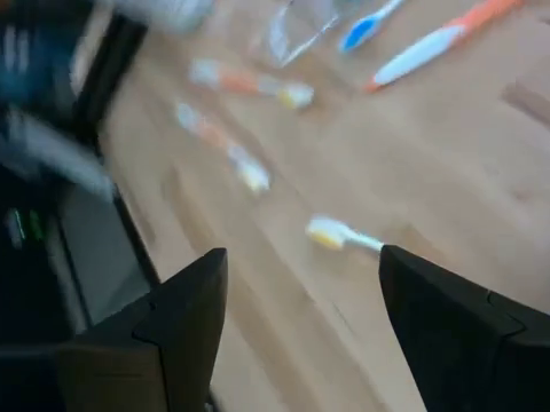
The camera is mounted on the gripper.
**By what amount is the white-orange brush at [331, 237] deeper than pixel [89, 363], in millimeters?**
about 217 millimetres

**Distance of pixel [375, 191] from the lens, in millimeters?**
about 252 millimetres

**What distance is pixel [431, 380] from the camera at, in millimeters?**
about 86 millimetres

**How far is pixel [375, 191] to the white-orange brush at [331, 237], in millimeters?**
about 43 millimetres

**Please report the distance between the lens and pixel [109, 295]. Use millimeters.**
about 476 millimetres

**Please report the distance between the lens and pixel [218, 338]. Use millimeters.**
about 95 millimetres

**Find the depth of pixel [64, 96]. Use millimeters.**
about 575 millimetres

